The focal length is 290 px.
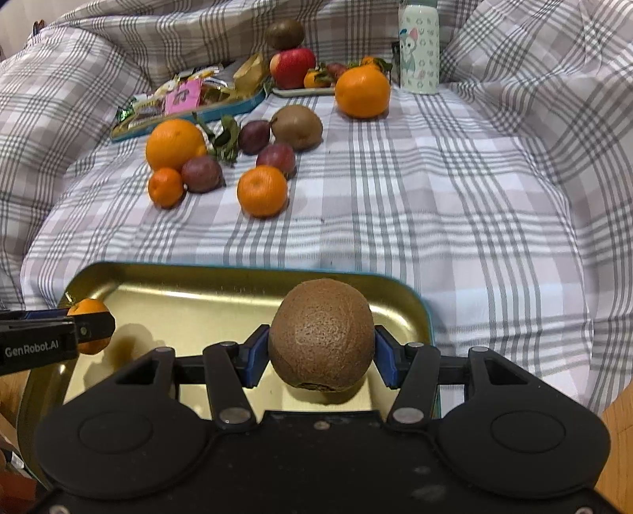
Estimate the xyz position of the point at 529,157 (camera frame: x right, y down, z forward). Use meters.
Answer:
(0.233, -0.116, 0.259)

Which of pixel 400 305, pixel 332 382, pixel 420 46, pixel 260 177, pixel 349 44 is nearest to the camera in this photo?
pixel 332 382

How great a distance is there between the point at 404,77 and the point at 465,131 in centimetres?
15.6

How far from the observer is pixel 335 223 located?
23.0 centimetres

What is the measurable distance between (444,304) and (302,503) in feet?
0.573

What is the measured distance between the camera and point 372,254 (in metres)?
0.208

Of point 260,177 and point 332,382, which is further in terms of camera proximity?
point 260,177

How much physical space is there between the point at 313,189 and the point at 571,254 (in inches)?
9.60

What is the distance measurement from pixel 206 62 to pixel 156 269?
0.521 metres

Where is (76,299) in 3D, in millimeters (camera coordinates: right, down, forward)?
(-236, 38, 206)

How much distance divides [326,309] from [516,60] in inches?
15.59

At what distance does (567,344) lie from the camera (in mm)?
166

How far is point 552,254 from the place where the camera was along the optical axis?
192 millimetres

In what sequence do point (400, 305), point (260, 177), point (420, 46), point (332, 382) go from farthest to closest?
1. point (420, 46)
2. point (260, 177)
3. point (400, 305)
4. point (332, 382)

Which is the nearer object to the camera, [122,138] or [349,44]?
[122,138]

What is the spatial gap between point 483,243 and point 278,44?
41.4 cm

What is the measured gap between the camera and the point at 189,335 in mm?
205

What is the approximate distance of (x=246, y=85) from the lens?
1.270 feet

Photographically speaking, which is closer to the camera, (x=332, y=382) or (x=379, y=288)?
(x=332, y=382)

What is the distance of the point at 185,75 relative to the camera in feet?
1.565

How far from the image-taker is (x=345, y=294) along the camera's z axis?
0.129m

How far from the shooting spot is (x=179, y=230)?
9.49 inches

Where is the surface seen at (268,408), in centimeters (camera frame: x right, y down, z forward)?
(-3.6, 9.6, 17.1)
